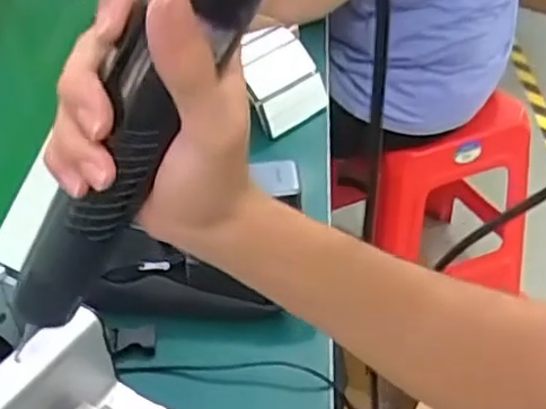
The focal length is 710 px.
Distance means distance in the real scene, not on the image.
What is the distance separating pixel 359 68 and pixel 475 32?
0.20m

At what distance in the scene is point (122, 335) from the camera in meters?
0.61

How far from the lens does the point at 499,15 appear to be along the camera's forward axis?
3.984 ft

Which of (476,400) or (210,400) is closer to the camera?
(476,400)

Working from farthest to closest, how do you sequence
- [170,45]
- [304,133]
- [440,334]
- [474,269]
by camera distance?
[474,269]
[304,133]
[440,334]
[170,45]

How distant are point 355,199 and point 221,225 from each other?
1.52 meters

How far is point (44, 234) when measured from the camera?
1.102 ft

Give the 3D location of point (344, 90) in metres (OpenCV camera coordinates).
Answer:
(0.127, -0.202, 1.307)

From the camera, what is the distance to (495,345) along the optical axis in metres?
0.38

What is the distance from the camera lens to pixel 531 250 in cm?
191.6

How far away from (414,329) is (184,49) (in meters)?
0.21

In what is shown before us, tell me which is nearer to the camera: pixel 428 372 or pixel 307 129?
pixel 428 372

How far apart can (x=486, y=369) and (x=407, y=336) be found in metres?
0.05

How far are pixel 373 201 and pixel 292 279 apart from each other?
145.7 cm

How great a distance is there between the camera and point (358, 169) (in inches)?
68.43

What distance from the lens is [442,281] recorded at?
1.245 feet

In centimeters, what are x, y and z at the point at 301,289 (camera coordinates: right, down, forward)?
(1.4, 4.3, 36.0)

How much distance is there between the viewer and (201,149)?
272 millimetres

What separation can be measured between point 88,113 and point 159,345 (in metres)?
0.36

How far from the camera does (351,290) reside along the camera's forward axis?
36.7 cm

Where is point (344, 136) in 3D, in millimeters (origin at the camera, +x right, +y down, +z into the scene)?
(128, -119, 1302)

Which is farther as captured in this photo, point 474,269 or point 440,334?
point 474,269

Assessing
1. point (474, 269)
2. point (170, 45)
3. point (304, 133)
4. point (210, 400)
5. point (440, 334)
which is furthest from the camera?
point (474, 269)
